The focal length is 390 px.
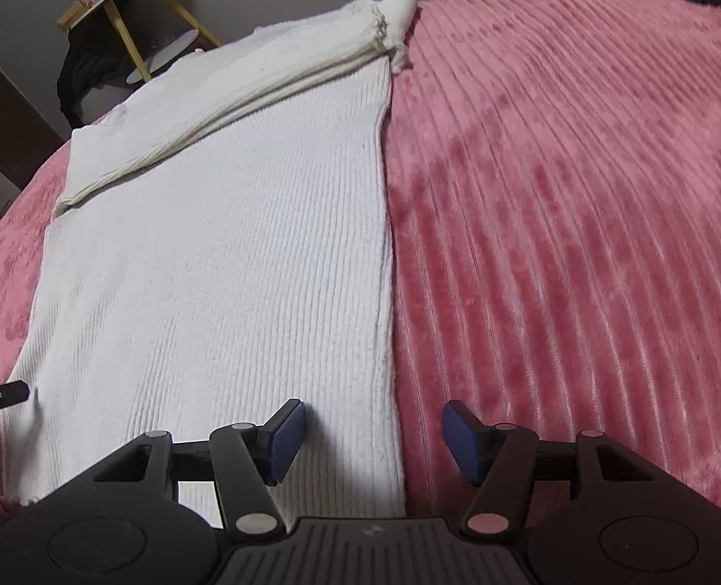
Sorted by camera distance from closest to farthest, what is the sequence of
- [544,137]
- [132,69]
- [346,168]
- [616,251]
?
1. [616,251]
2. [544,137]
3. [346,168]
4. [132,69]

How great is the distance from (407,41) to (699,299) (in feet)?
0.951

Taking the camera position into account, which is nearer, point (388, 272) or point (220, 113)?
point (388, 272)

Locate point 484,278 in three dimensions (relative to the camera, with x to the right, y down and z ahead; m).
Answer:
(0.048, -0.006, 0.148)

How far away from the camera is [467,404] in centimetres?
12.9

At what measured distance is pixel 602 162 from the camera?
0.148 metres

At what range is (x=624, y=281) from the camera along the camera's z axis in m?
0.127

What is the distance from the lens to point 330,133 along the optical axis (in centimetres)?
21.9

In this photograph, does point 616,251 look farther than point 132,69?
No

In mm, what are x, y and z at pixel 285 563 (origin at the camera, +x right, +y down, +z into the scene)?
(-11, 38, 46)

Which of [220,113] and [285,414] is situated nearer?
[285,414]

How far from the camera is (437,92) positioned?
0.215 meters

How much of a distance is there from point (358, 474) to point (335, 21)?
0.344 meters

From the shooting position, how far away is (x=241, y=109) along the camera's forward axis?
274mm

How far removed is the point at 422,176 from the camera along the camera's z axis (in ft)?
0.585

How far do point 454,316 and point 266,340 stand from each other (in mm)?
76

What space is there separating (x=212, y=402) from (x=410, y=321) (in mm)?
91

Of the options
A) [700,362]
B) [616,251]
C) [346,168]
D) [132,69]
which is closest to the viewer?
[700,362]

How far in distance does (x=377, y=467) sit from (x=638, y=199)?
153 mm

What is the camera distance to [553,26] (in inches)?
9.28

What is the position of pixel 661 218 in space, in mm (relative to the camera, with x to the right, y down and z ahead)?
(126, -34, 128)

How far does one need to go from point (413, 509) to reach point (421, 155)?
6.13 inches

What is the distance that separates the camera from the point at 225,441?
0.084 meters
